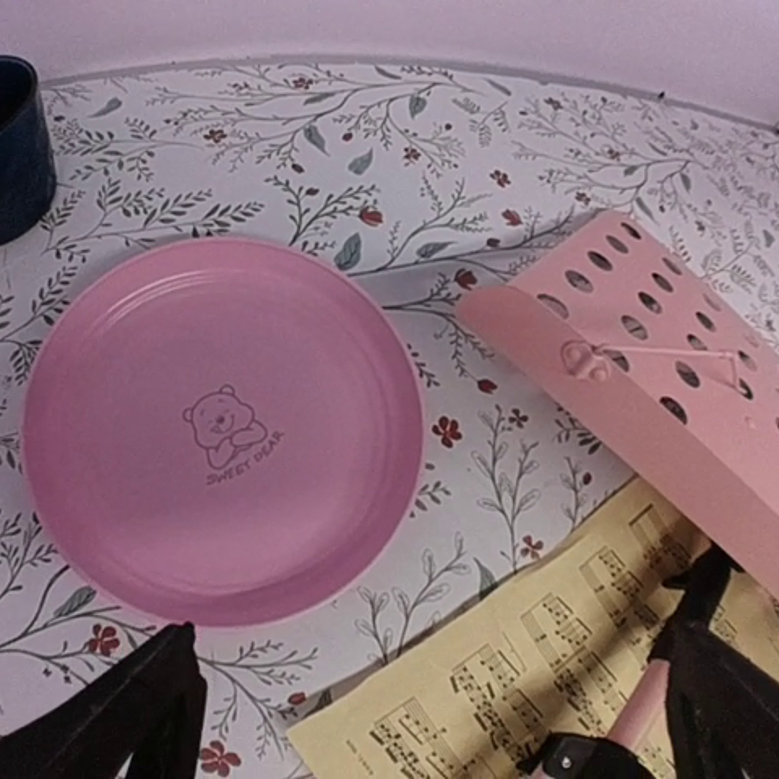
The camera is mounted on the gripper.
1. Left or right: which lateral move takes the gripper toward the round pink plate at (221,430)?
left
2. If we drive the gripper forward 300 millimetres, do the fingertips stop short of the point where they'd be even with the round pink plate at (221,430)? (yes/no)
No
